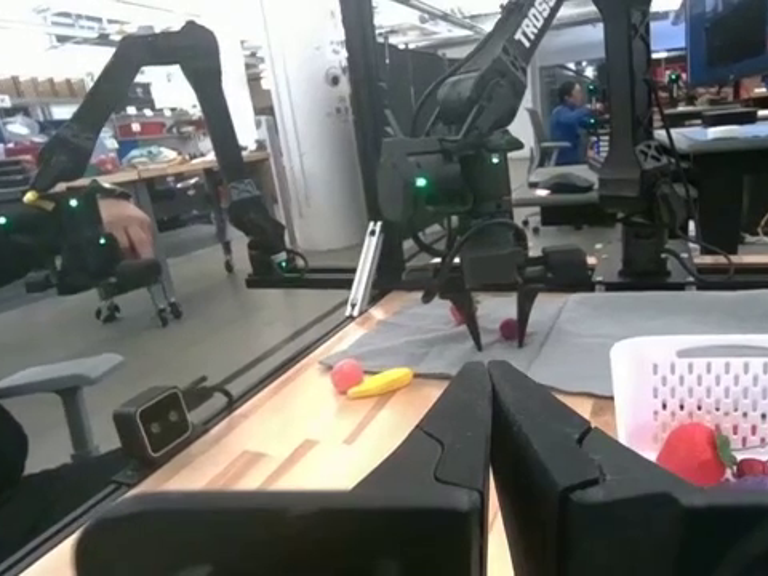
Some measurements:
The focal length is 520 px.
[INFO] Hand cam up/down from the gripper axis for the red strawberry located at column 696, row 456: Down.
[INFO] axial distance tip to the red strawberry located at column 696, row 456: 0.165 meters.
[INFO] L/R of the red strawberry located at column 696, row 456 w.r.t. gripper: Right.
